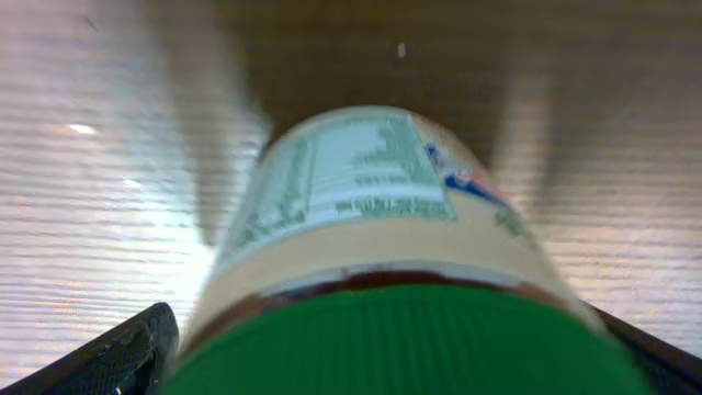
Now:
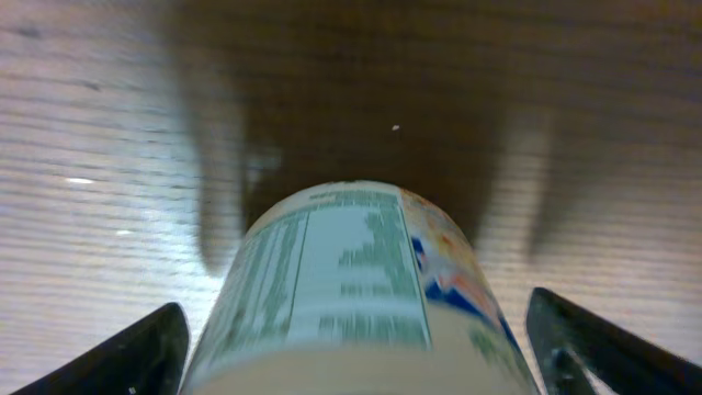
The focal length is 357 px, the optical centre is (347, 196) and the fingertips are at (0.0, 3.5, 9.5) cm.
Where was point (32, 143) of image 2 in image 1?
[28, 86]
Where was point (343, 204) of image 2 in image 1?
[353, 123]
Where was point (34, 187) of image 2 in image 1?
[35, 137]
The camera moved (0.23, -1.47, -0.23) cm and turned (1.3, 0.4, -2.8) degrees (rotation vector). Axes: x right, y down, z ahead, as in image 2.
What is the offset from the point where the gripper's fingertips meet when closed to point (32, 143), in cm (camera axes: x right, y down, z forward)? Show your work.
Match in image 1: (28, 86)
Lens distortion: small
Corrected for the turn = (28, 86) rotated by (-1.3, -0.4, 2.8) degrees = (31, 79)
Shift in y = 79 − 143 = -64 px
Pixels from centre = 79 − 196 = -117 px
Depth = (focal length × move down − pixels from centre × move ahead) / shift = (357 × (-1.47) − (-117) × (-0.23)) / (-64) = (-524.79 − 26.91) / (-64) = -551.7 / (-64) = 8.6 cm
Right of the camera = (x − centre x) × depth / focal length = (32 − 347) × 8.6 / 357 = -7.6 cm
Down from the camera = (y − centre y) × depth / focal length = (143 − 196) × 8.6 / 357 = -1.3 cm
Offset = (right, down, depth) − fingertips = (-7.6, -1.3, 8.6) − (0.0, 3.5, 9.5) = (-7.6, -4.8, -0.9) cm
Between the fingers? no
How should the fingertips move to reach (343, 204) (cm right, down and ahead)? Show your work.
Match in image 1: (353, 123)
Lens distortion: small
Corrected for the turn = (353, 123) rotated by (-1.3, -0.4, 2.8) degrees = (354, 132)
Shift in y = 132 − 204 = -72 px
Pixels from centre = 132 − 196 = -64 px
Depth = (focal length × move down − pixels from centre × move ahead) / shift = (357 × (-1.47) − (-64) × (-0.23)) / (-72) = (-524.79 − 14.72) / (-72) = -539.51 / (-72) = 7.5 cm
Right of the camera = (x − centre x) × depth / focal length = (343 − 347) × 7.5 / 357 = -0.1 cm
Down from the camera = (y − centre y) × depth / focal length = (204 − 196) × 7.5 / 357 = 0.2 cm
Offset = (right, down, depth) − fingertips = (-0.1, 0.2, 7.5) − (0.0, 3.5, 9.5) = (-0.1, -3.3, -2.0) cm
Between the fingers? no
